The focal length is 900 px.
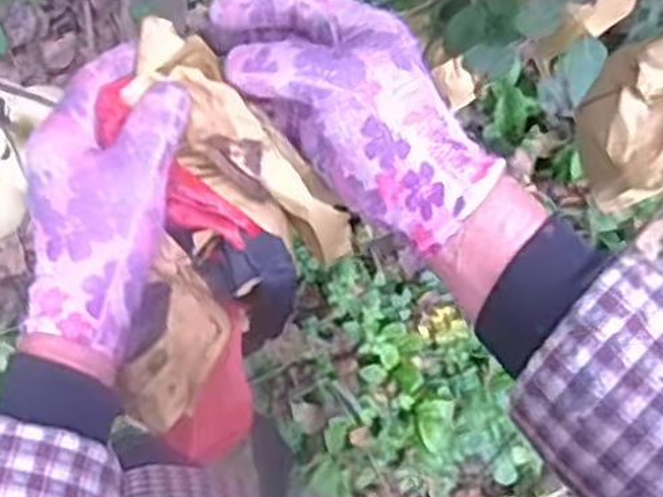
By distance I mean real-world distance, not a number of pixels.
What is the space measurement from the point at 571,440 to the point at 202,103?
22.9 cm

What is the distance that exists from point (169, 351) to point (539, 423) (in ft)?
0.56

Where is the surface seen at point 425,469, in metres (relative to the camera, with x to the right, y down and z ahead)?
(0.121, 0.295, 1.260)

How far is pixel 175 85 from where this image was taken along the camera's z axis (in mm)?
444

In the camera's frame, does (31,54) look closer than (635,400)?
No

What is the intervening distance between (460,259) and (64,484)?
198 mm

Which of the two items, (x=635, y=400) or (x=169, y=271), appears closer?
(x=635, y=400)

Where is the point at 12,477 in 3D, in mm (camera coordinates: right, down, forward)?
(-132, 95, 362)

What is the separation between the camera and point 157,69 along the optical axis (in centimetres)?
44.0

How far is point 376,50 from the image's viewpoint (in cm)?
41.0

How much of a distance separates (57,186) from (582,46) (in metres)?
0.67

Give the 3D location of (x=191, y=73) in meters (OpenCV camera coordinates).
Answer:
(-0.070, -0.087, 0.444)

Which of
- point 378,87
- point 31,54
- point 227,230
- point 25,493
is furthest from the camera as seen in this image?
point 31,54

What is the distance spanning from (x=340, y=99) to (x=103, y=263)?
0.426 feet

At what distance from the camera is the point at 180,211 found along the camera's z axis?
446 mm

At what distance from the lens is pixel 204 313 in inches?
17.76

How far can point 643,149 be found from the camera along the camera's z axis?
1.816ft

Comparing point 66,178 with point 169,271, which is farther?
point 169,271

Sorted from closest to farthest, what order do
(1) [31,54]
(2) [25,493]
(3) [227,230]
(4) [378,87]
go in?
1. (2) [25,493]
2. (4) [378,87]
3. (3) [227,230]
4. (1) [31,54]

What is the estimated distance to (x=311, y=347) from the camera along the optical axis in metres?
1.27

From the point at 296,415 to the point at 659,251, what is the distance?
1.852 feet

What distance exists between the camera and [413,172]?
406mm

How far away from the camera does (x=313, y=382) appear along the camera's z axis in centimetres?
125.9
